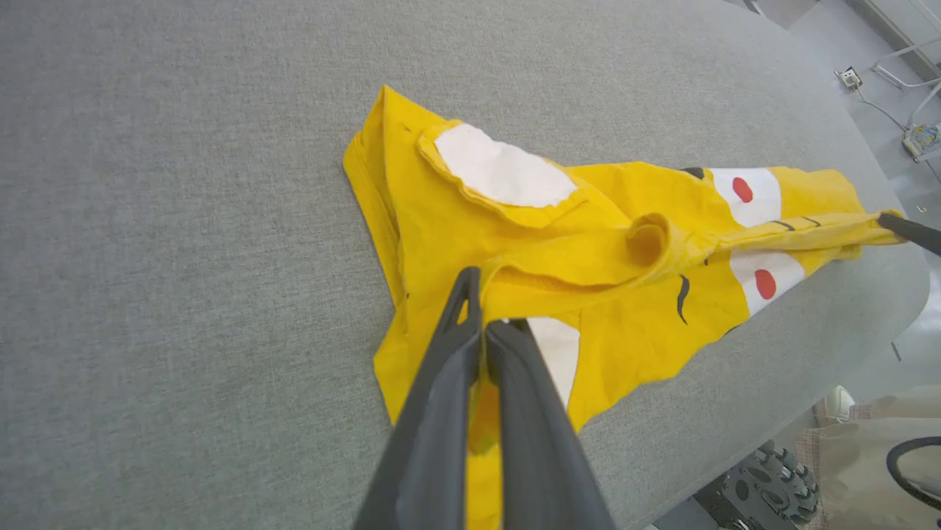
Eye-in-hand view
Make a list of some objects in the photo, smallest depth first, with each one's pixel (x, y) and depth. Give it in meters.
black wheel: [772, 477]; 0.440 m
white power outlet: [850, 79]; 1.612 m

